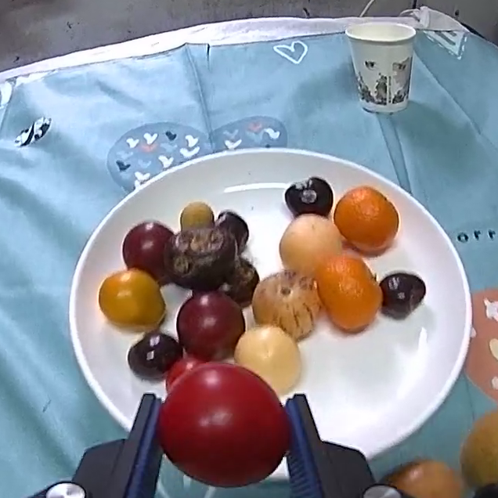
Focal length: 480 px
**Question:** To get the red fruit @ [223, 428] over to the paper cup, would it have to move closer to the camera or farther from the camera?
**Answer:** Farther.

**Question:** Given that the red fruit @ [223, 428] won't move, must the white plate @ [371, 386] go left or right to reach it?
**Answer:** Left.

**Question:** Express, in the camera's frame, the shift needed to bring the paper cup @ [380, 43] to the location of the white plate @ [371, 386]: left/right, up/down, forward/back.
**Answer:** 6.0 cm left, 28.8 cm down, 12.2 cm back.

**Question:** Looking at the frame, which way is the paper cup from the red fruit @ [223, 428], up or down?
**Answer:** Up.

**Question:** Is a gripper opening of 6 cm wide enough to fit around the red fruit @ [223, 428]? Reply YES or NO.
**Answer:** YES.

